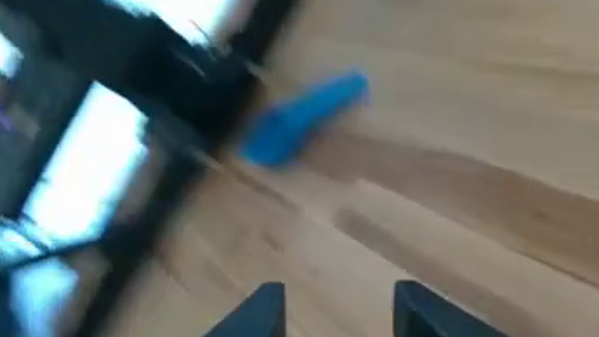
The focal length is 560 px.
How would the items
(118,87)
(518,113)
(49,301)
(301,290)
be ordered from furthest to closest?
(49,301), (118,87), (301,290), (518,113)

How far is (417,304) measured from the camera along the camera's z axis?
9.1cm

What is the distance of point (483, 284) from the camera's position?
1.096 feet

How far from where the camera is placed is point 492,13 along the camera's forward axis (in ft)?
1.400

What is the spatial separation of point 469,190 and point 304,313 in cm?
15.4

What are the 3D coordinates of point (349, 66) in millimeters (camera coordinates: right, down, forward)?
(45, -91, 517)

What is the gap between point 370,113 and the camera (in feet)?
1.547

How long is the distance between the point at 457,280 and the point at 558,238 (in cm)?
6.5

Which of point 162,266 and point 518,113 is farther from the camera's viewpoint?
point 162,266

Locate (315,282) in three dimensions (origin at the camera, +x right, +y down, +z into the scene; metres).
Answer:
(0.012, 0.088, 0.432)

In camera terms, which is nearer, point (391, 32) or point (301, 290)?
point (301, 290)

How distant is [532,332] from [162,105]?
420 millimetres

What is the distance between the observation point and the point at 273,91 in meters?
0.592

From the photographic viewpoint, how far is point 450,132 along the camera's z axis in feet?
1.323

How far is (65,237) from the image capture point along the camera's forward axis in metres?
0.675

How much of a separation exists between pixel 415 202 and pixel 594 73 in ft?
0.449

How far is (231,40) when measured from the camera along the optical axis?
2.110ft

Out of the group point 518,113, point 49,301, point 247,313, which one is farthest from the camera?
point 49,301

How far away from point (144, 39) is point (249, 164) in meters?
0.156

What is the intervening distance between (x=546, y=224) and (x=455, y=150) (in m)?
0.089

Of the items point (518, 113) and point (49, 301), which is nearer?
point (518, 113)

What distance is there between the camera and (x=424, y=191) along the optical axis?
0.396m

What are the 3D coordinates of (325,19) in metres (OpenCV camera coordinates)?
(0.026, -0.149, 0.581)
